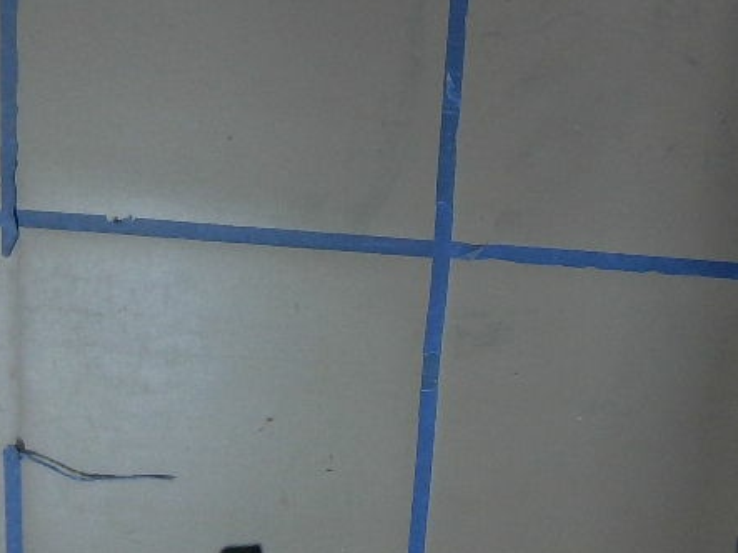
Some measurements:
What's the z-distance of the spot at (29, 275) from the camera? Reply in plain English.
The spot at (29, 275) sits 18.3 inches from the camera.
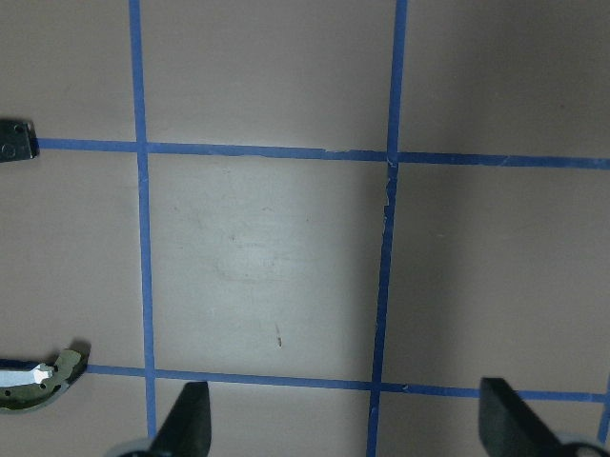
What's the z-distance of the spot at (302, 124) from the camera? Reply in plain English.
The spot at (302, 124) sits 16.3 inches from the camera.
